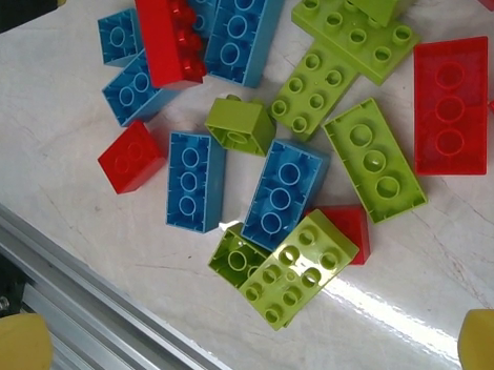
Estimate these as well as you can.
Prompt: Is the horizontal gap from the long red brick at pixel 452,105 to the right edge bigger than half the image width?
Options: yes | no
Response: no

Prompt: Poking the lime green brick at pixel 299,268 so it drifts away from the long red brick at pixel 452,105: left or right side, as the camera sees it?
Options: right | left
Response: right

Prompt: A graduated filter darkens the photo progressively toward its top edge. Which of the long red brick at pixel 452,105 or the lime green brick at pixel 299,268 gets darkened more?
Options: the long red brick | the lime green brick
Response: the long red brick

